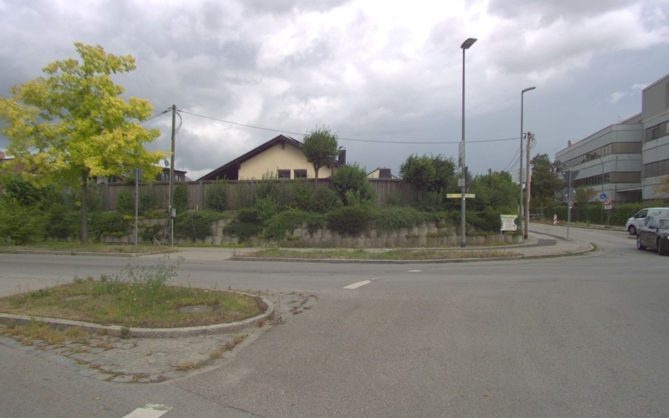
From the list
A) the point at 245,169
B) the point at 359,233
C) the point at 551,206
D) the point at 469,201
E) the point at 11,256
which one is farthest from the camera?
the point at 551,206

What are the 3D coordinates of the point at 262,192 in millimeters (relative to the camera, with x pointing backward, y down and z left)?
(-21802, -769, 3519)

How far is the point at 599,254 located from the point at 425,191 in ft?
25.5

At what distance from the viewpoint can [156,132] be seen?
53.6 feet

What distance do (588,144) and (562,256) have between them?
75.3 m

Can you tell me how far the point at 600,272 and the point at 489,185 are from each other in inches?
572

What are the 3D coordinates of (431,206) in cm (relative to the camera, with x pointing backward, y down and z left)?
(-2065, -11, -446)

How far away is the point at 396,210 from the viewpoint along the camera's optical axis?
20.0 m

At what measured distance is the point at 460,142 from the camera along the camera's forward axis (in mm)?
18557

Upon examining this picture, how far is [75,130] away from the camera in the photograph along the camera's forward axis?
16.4 meters

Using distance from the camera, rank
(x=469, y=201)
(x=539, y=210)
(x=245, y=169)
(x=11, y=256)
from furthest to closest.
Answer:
(x=539, y=210) → (x=245, y=169) → (x=469, y=201) → (x=11, y=256)

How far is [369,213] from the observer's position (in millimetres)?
19221

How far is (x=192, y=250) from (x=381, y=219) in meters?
7.90

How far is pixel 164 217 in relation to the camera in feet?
75.1

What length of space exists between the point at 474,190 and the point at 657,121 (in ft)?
155

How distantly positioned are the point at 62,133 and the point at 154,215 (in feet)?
23.1

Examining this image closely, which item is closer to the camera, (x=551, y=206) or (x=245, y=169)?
(x=245, y=169)

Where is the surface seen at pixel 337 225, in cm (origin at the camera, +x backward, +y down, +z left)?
(-1912, 68, -13)

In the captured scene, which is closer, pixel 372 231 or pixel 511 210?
pixel 372 231

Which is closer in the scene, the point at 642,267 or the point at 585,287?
the point at 585,287

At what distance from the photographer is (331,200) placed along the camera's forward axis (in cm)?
2062

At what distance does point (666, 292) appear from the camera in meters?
7.70

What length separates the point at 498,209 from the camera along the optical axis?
68.7ft
